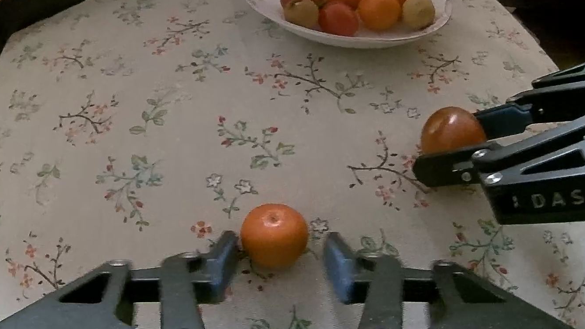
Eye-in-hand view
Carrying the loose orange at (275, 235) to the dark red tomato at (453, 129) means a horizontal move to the right in the frame.
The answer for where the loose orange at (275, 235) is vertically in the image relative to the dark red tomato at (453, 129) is down.
